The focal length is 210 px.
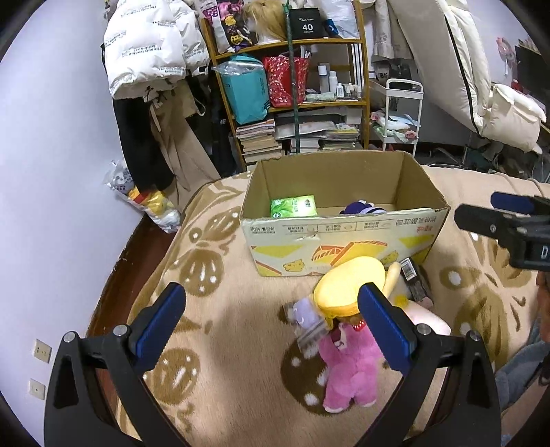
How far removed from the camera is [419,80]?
2.565 feet

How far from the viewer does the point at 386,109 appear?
72.0cm

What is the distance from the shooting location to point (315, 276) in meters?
0.29

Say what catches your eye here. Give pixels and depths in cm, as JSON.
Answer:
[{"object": "beige blanket", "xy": [241, 344], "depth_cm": 24.1}, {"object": "yellow plush", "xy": [351, 285], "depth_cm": 20.7}, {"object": "small lilac toy", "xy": [308, 320], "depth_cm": 22.1}]

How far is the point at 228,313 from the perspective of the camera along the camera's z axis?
0.912 ft

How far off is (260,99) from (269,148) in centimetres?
26.3

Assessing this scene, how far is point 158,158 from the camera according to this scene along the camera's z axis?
831 mm

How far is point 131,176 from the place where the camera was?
806 millimetres

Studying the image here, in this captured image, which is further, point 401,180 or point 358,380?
point 401,180

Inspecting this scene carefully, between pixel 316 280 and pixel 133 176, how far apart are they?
918 millimetres

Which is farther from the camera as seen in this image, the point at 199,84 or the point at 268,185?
the point at 199,84

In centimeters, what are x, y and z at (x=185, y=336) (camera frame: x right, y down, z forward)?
(-13.0, 16.7, 26.5)

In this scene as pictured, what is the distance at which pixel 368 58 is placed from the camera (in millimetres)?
848

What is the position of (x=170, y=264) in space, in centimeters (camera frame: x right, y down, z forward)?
(-19.7, 7.8, 37.2)

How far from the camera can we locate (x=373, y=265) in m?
0.21

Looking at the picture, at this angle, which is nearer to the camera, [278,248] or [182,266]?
[278,248]

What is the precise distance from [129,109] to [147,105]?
0.09 m

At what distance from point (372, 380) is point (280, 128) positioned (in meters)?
1.07
